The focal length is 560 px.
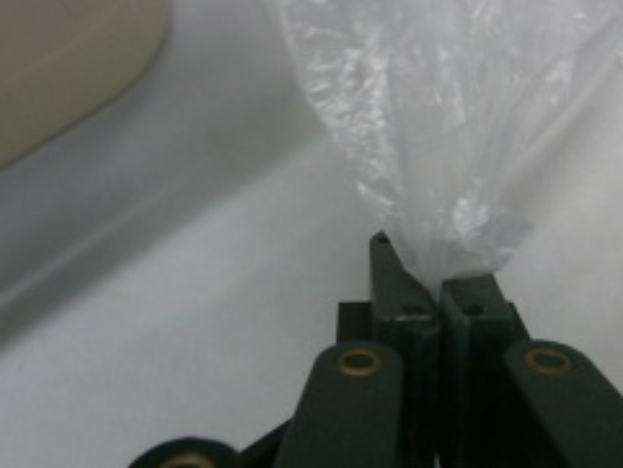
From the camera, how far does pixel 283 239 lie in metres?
0.116

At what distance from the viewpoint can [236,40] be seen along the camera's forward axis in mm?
131

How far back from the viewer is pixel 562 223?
0.114m

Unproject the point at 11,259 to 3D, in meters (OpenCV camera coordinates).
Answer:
(-0.059, 0.005, 0.118)

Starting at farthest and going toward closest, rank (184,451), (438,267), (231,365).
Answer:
(231,365) → (438,267) → (184,451)

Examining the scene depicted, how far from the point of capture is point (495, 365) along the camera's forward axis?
74 mm

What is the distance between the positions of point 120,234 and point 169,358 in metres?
0.028

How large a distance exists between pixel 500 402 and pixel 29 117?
0.324 ft

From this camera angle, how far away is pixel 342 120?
98 millimetres

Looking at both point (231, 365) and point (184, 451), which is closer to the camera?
point (184, 451)

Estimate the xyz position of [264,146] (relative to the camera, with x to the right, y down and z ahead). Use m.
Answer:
(-0.010, -0.019, 0.123)

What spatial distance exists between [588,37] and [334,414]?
92 millimetres

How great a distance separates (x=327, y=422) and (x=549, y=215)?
0.076 meters

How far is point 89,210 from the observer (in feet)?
0.394

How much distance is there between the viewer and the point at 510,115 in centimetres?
9.6

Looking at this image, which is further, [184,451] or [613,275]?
[613,275]

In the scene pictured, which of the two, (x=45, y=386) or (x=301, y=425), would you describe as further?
(x=45, y=386)

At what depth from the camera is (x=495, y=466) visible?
2.93 inches

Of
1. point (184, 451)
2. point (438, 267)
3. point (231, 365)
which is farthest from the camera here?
point (231, 365)

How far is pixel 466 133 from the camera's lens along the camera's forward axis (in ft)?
0.310

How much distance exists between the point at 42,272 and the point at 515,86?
0.098 meters

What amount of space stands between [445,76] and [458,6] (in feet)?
0.044

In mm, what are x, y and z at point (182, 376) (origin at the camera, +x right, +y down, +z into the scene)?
(-24, 27, 109)
